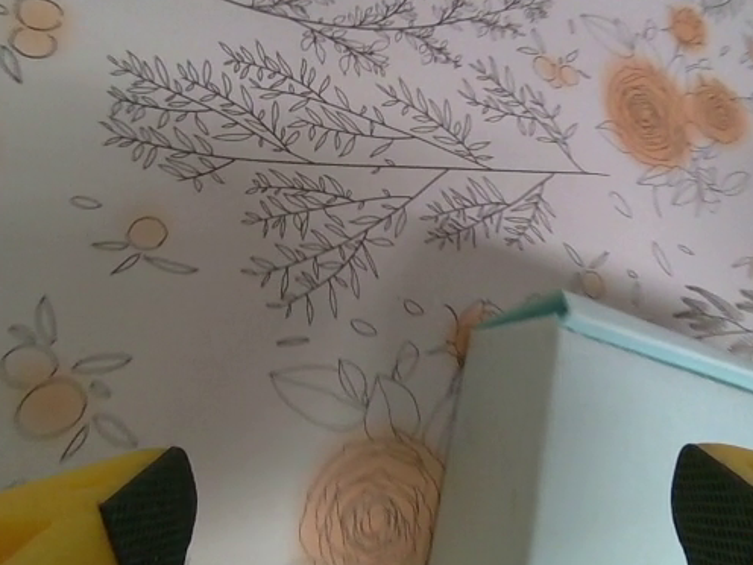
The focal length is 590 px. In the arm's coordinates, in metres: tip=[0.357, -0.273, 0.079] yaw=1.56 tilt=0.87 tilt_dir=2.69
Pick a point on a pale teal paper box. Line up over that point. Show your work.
Pale teal paper box: at (583, 401)
Where the gripper would land: (324, 467)
Error right in the picture: about 0.045 m
Error up in the picture: about 0.013 m
Picture right, in the arm's axes = (cos(yaw), sin(yaw)) = (cos(1.56), sin(1.56)) = (0.011, 1.000)
Picture up, in the arm's axes = (-sin(yaw), cos(yaw)) = (-1.000, 0.011)
Move = error right * picture right + error up * picture up = 0.045 * (0.011, 1.000) + 0.013 * (-1.000, 0.011) = (-0.013, 0.045) m
Target = tip + move = (0.357, -0.273) + (-0.013, 0.045) = (0.344, -0.228) m
Distance to move = sqrt((-0.013)^2 + 0.045^2) = 0.047 m
Already lined up (within 0.02 m)? 0.047 >= 0.02, so no
